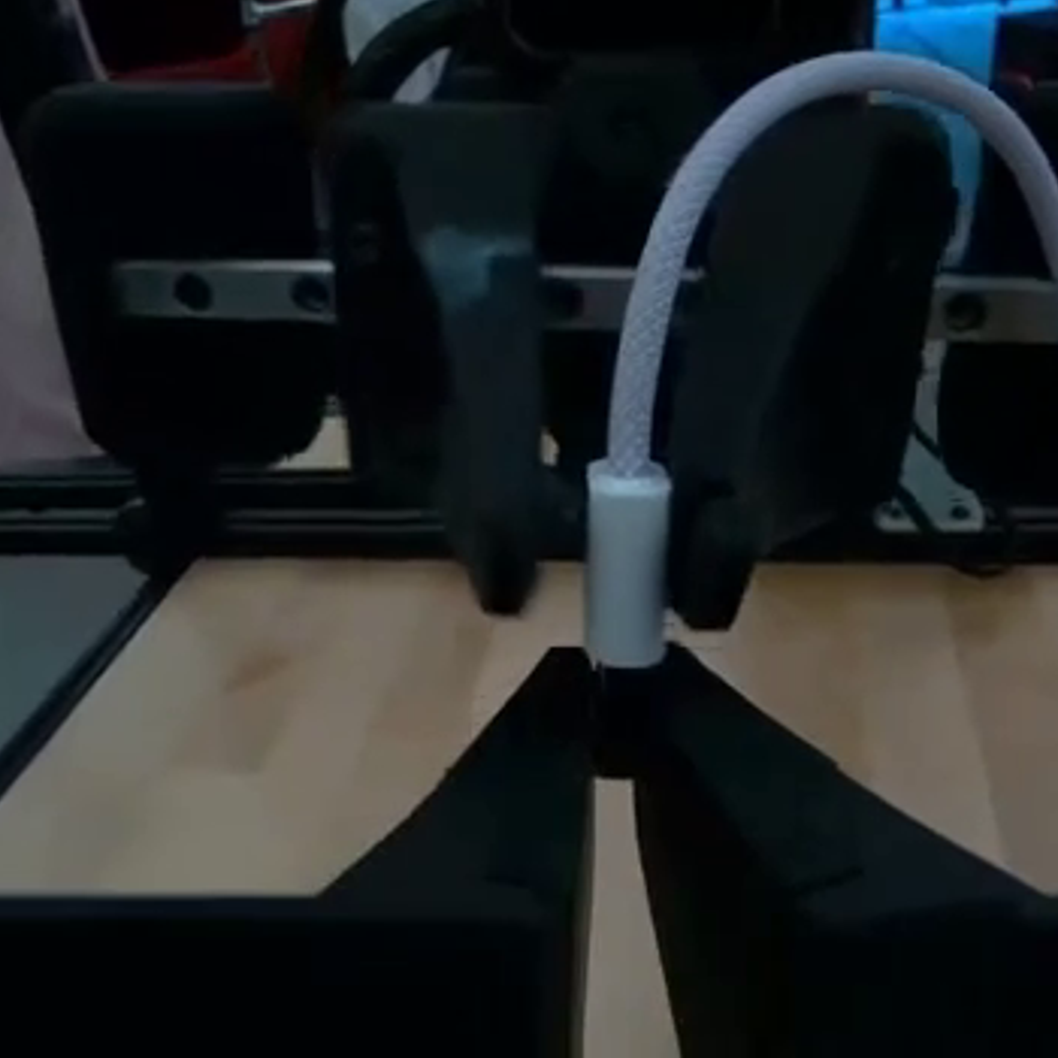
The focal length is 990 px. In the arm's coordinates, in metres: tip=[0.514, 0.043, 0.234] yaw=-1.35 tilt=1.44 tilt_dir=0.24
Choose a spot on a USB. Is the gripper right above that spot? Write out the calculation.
USB: pixel (630, 560)
Spot straight below the gripper: (610, 687)
Offset right in the picture ≈ 0.003 m
Offset up in the picture ≈ -0.006 m, after correcting for the viewing angle (in raw pixels, the point is above the landing spot)
Picture right, in the arm's axes = (cos(yaw), sin(yaw)) = (cos(-1.35), sin(-1.35)) = (0.219, -0.976)
Picture up, in the arm's axes = (-sin(yaw), cos(yaw)) = (0.976, 0.219)
Move = offset right × picture right + offset up × picture up = 0.003 × (0.219, -0.976) + (-0.006) × (0.976, 0.219) = (-0.005, -0.004) m
New position = tip + move = (0.514, 0.043) + (-0.005, -0.004) = (0.509, 0.039) m
Distance to move = √((-0.005)² + (-0.004)²) = 0.006 m
Lined up (within 0.02 m)? 0.006 < 0.02, so yes
